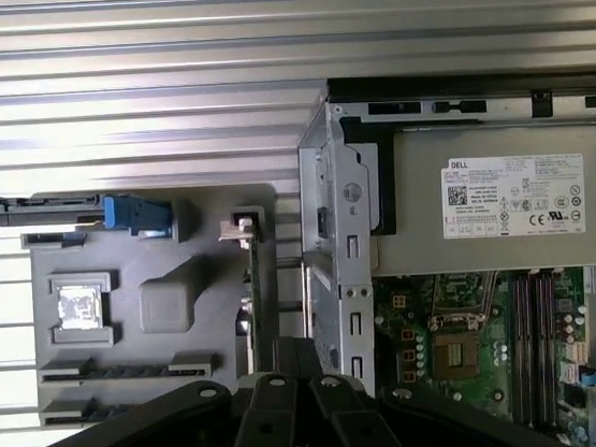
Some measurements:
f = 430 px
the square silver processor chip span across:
4 centimeters
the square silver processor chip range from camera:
36 centimeters
